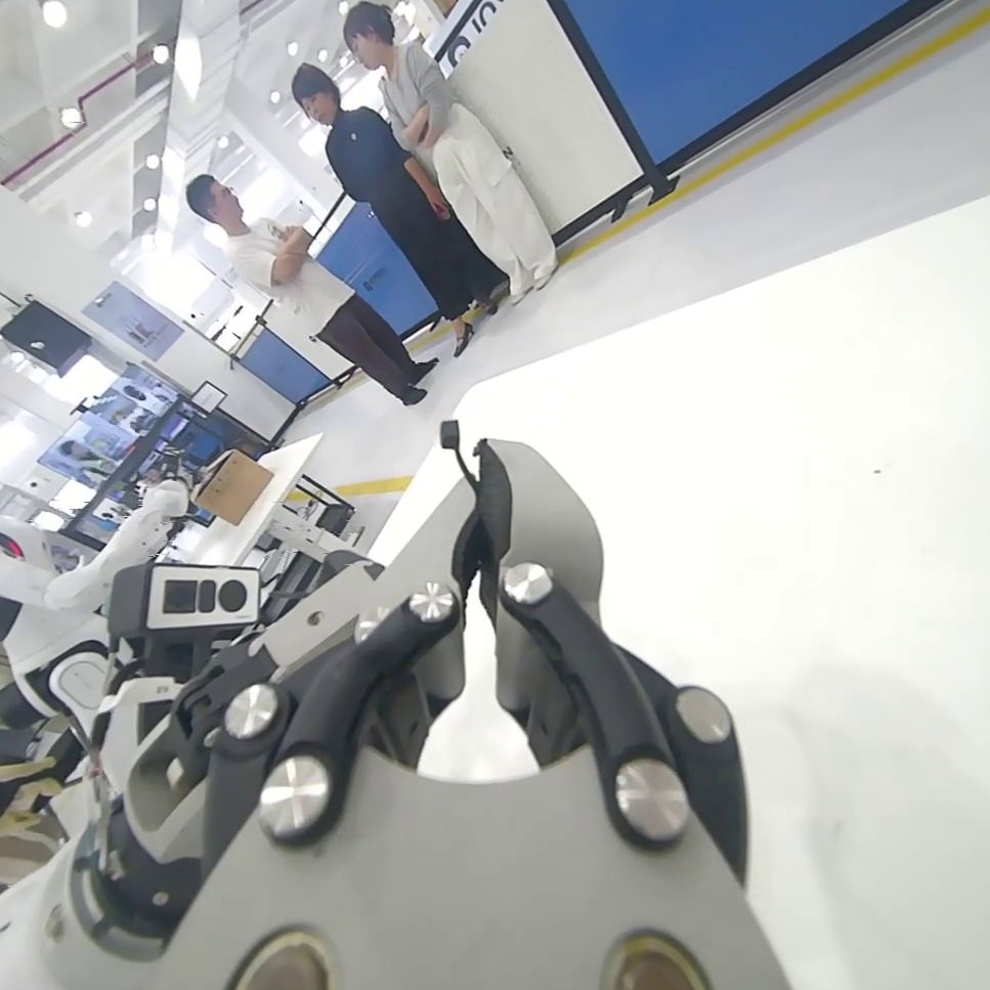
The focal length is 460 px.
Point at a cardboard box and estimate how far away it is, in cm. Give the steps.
Position in the image: (234, 481)
Edge pixels: (213, 513), (250, 457)
Apparent size = √((250 − 213)² + (513 − 457)²) = 67 px
Physical size ≈ 22.1 cm
Distance from the camera = focal length × physical size ÷ apparent size = 460 × 22.1 ÷ 67 = 151.7 cm
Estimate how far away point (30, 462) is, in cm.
372.5
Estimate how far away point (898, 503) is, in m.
0.24
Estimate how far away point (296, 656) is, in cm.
16.8
